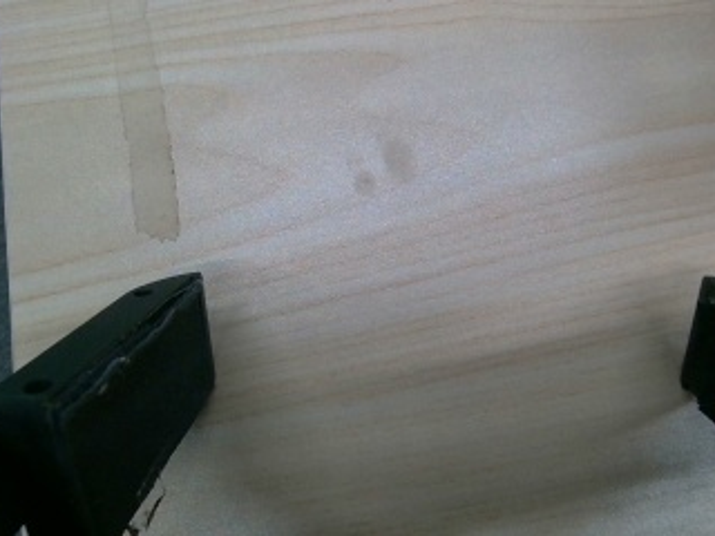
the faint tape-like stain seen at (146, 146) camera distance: 11.1 cm.
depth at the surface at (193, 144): 11.0 cm.
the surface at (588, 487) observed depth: 9.0 cm.
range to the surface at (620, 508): 8.8 cm.
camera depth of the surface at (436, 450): 9.4 cm.
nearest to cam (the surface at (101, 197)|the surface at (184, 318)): The surface at (184, 318).
